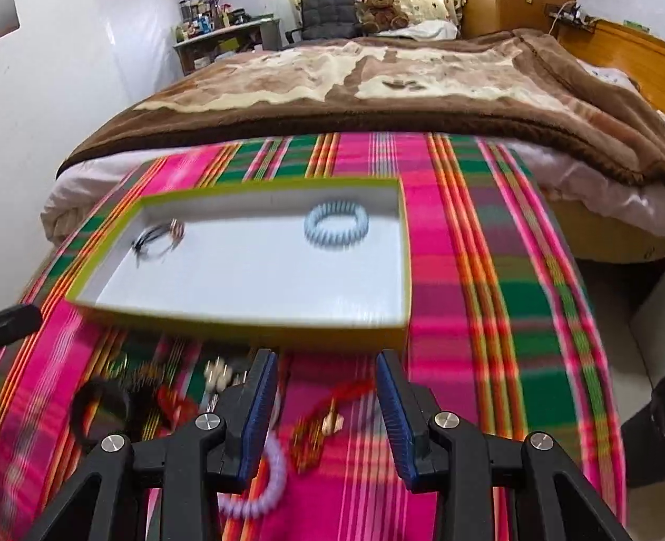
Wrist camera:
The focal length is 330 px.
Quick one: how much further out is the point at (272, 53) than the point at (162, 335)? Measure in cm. 129.7
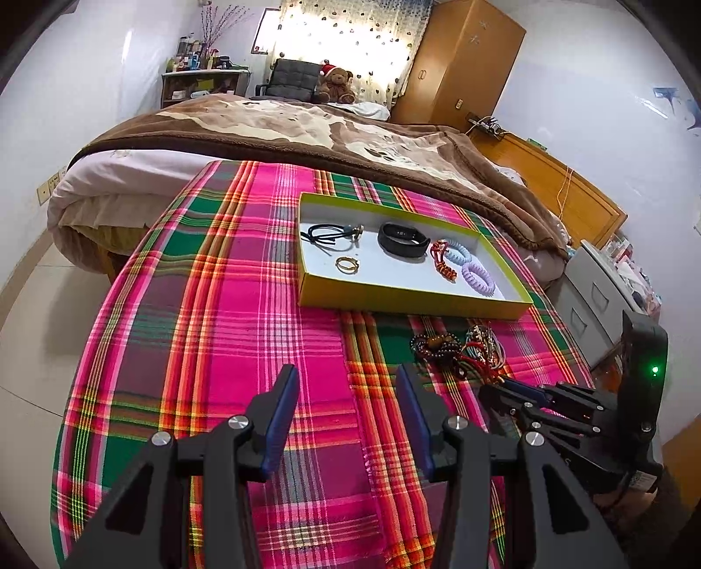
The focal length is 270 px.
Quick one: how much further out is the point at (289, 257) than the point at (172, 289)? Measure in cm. 7.1
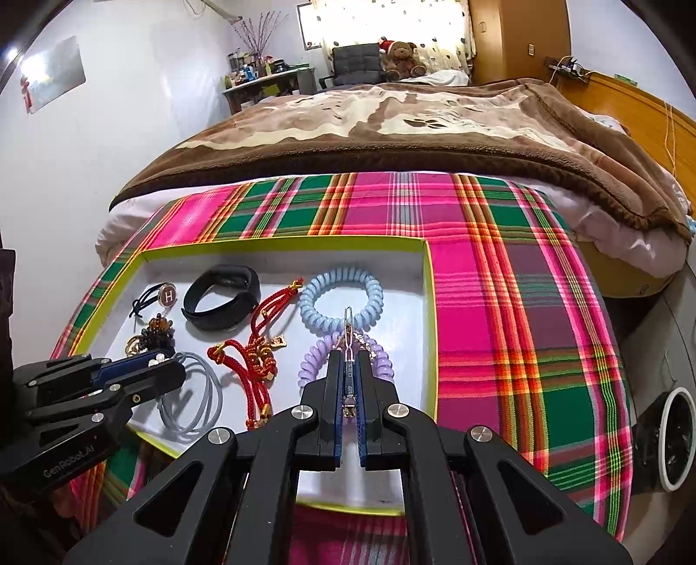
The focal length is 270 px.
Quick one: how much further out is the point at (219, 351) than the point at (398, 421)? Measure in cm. 6.6
